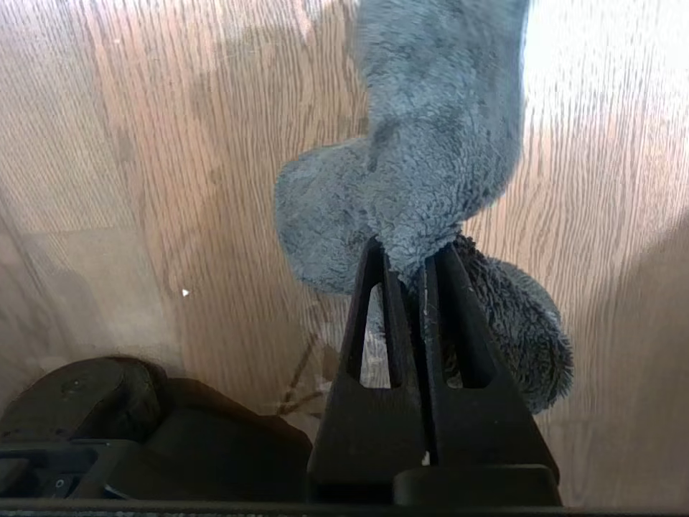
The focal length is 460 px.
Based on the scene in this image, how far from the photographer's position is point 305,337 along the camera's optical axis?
1.749 feet

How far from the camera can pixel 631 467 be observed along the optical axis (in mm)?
589

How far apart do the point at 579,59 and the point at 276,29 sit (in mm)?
272

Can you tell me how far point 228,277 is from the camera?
50.7 cm

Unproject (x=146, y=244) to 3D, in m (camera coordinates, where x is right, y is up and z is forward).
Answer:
(-0.208, 0.015, 0.496)

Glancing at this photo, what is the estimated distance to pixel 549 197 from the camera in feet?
1.49

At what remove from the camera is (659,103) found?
0.41 meters

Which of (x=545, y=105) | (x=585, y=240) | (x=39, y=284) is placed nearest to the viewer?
(x=545, y=105)

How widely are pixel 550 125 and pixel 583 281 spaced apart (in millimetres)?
176

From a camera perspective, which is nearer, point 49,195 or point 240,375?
point 49,195

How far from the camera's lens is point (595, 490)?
0.61 metres

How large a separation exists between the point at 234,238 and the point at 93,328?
0.686ft

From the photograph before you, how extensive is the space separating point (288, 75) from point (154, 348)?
13.60 inches

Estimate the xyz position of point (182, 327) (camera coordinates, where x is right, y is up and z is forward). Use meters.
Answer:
(-0.185, -0.078, 0.537)

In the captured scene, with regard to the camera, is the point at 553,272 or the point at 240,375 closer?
the point at 553,272

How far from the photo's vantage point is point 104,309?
0.53 m

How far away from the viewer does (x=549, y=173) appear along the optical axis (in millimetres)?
443
